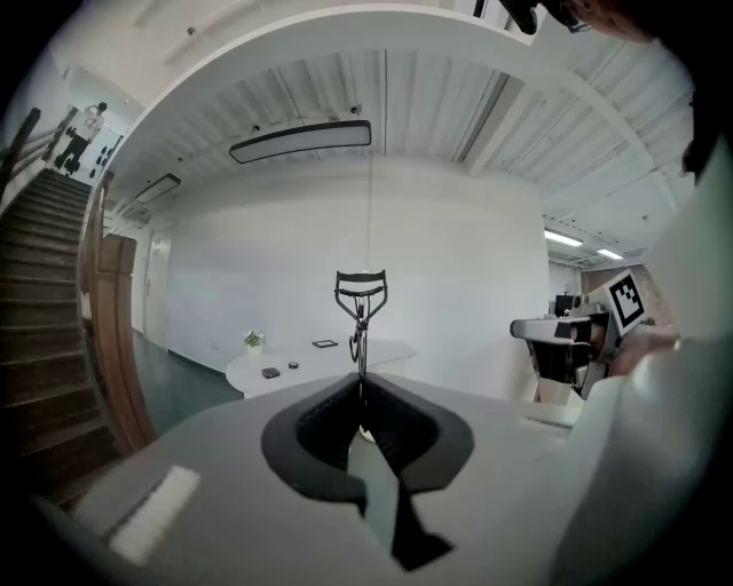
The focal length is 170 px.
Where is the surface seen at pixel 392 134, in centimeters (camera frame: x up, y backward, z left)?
(153.2, -132.7, -27.4)

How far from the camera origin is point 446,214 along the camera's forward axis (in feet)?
4.97

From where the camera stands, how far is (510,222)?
145.3 cm

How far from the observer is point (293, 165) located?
1673 mm

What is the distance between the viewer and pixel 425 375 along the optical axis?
4.792 ft

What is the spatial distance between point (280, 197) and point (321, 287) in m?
1.14

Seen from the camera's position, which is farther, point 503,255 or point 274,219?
point 274,219

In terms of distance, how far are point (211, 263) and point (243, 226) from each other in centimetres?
63.8

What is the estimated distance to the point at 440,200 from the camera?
1526 mm

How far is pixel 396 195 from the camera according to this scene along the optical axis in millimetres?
1563

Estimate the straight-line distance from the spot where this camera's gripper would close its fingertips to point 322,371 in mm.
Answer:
794

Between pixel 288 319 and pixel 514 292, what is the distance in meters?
2.28

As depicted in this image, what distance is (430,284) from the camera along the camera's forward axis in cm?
149.7

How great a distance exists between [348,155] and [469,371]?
2.59 metres

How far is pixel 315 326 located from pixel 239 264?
1.11 meters

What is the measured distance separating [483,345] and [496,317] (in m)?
0.29

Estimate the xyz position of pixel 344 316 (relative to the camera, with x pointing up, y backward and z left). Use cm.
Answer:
(-22.7, -154.4, 18.0)

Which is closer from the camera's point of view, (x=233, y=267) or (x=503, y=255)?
(x=503, y=255)

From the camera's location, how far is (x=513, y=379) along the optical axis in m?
1.38

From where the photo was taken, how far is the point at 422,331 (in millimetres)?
1482

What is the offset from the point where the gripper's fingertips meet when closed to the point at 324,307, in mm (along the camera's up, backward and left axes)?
(-93, -1453, 371)

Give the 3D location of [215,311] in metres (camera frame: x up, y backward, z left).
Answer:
(-0.241, -1.661, 1.742)

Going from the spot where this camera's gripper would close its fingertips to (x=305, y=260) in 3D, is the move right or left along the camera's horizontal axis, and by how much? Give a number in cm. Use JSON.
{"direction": "left", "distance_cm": 57.5}

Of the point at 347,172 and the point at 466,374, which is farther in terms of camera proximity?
the point at 347,172

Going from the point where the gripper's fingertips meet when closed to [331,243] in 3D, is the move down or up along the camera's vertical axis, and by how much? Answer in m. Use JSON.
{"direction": "up", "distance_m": 0.512}
